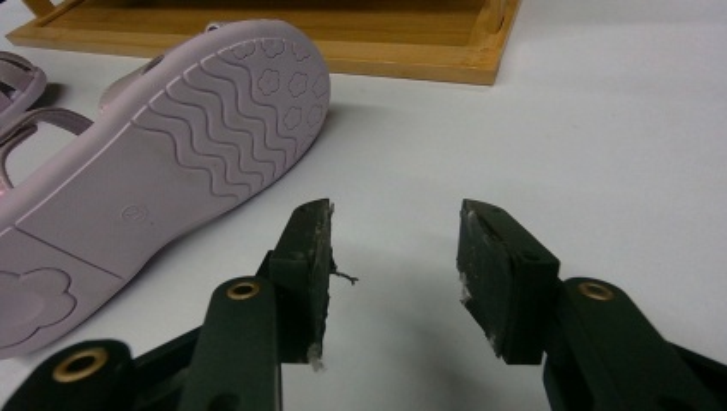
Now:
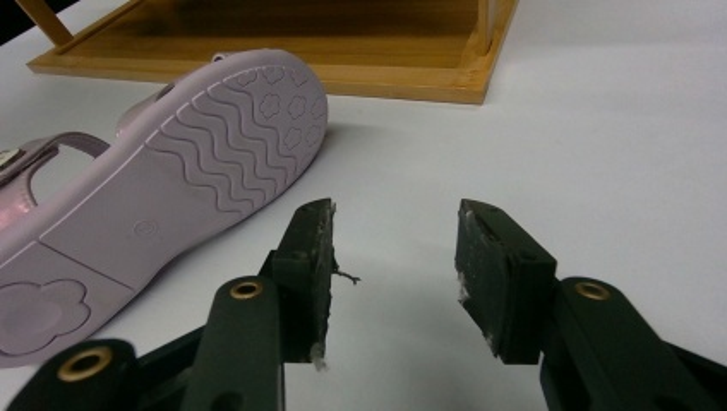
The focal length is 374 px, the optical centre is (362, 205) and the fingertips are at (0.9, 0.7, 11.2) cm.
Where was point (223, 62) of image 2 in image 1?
[218, 32]
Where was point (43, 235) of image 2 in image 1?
[20, 220]
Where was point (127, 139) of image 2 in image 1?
[112, 115]
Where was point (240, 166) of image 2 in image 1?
[237, 148]
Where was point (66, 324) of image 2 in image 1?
[49, 315]
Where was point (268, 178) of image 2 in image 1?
[266, 161]
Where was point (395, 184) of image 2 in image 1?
[399, 170]
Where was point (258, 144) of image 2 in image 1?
[255, 124]
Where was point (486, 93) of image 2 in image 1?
[497, 73]
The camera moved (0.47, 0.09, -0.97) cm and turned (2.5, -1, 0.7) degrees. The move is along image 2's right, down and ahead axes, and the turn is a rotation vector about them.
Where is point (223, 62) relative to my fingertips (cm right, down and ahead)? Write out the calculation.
Same point in image 1: (218, 32)
Lens distortion: small
Without the rotation = (218, 32) rotated by (-2.5, 1, -0.7) degrees = (226, 54)
Disparity in y = 54 - 62 = -8 px, too small to triangulate
Depth ≈ 14.5 cm
Right of the camera = (x - centre x) × depth / focal length = (223 - 362) × 14.5 / 374 = -5.4 cm
Down from the camera = (y - centre y) × depth / focal length = (62 - 205) × 14.5 / 374 = -5.5 cm
Offset = (right, down, depth) - fingertips = (-5.4, -5.5, 14.5) - (0.9, 0.7, 11.2) = (-6.3, -6.2, 3.3) cm
Would closing now pinch that exact spot? no
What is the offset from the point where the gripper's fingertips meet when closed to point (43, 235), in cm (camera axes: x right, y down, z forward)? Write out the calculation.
Same point in image 1: (20, 220)
Lens distortion: small
Without the rotation = (20, 220) rotated by (-2.5, 1, -0.7) degrees = (31, 240)
Disparity in x = 31 - 43 = -12 px
Pixels from centre = 31 - 362 = -331 px
Depth = (focal length × move right - pixels from centre × move ahead) / disparity = (374 × 0.47 - (-331) × (-0.97)) / (-12) = (175.78 - 321.07) / (-12) = -145.29 / (-12) = 12.1 cm
Right of the camera = (x - centre x) × depth / focal length = (43 - 362) × 12.1 / 374 = -10.3 cm
Down from the camera = (y - centre y) × depth / focal length = (235 - 205) × 12.1 / 374 = 1.0 cm
Offset = (right, down, depth) - fingertips = (-10.3, 1.0, 12.1) - (0.9, 0.7, 11.2) = (-11.2, 0.3, 0.9) cm
Would closing now pinch that exact spot? no
